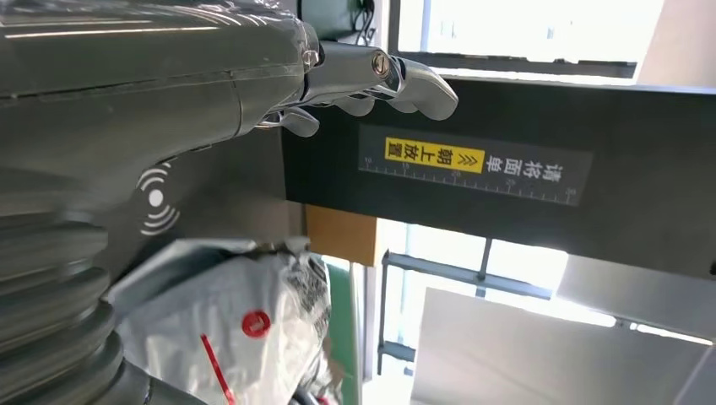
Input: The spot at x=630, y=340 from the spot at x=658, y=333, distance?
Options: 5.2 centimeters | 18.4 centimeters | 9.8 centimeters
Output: 18.4 centimeters
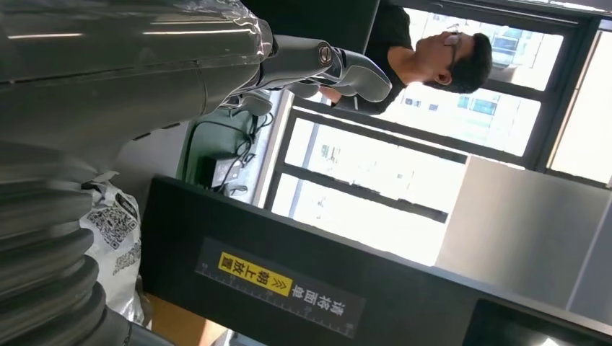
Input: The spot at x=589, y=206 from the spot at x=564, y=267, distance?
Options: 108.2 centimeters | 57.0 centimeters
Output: 57.0 centimeters
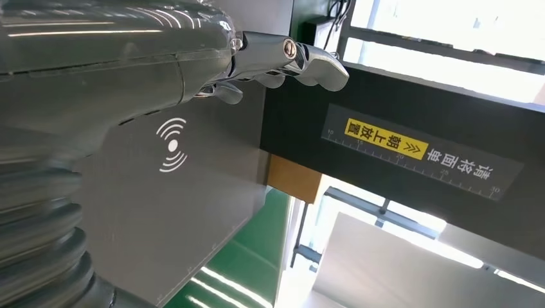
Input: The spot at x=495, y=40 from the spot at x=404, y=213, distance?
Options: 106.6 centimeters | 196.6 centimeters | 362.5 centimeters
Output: 196.6 centimeters
